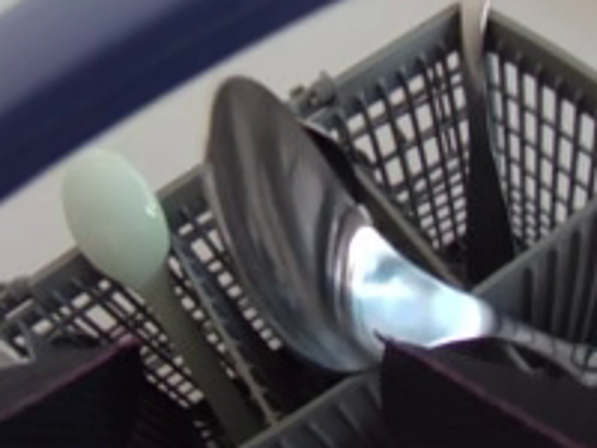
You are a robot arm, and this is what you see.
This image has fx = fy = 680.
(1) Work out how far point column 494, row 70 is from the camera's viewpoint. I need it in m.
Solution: Point column 494, row 70 sits 0.186 meters from the camera.
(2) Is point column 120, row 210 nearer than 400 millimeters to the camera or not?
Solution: yep
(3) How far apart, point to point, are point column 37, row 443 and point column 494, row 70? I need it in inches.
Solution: The segment joining point column 37, row 443 and point column 494, row 70 has a length of 6.3 inches.
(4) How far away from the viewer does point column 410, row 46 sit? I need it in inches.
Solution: Point column 410, row 46 has a depth from the camera of 7.3 inches.
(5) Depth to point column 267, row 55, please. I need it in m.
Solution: The depth of point column 267, row 55 is 0.377 meters.
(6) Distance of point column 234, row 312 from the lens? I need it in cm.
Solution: From the lens, point column 234, row 312 is about 19.2 centimeters away.
